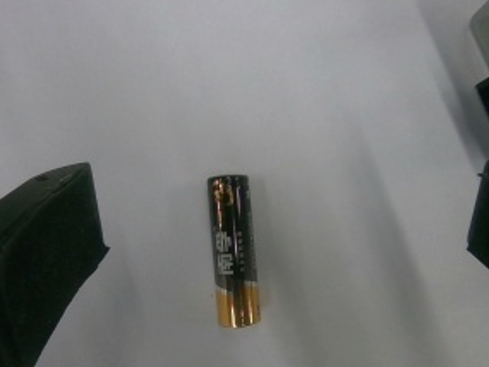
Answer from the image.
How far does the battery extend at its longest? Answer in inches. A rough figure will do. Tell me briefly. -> 2 inches, roughly.
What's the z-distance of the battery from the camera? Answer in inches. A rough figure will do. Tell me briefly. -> Around 5 inches.
